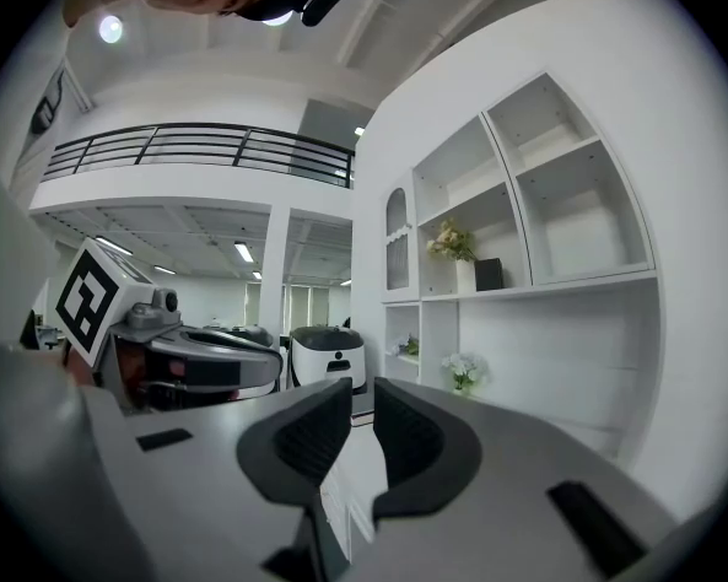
Compared with the spot at pixel (194, 295), is the spot at pixel (296, 197) farther from the camera? -> no
Is the separation between the spot at pixel (286, 203) and the camera under 4 meters? -> yes
need distance the spot at pixel (486, 327) to the spot at pixel (296, 197) -> 2.25 meters
Calculate the distance from the spot at pixel (286, 203) to the spot at pixel (194, 295). -> 6.06 meters
How far away does the spot at pixel (486, 327) sit from the point where this was shot? -> 0.70 meters
Q: distance between the spot at pixel (438, 143) and the spot at pixel (273, 128)? -> 3.11 meters
The spot at pixel (273, 128) — depth? -> 2.23 meters
Can you tell how far the spot at pixel (438, 143) is from the camera? -> 0.64 meters
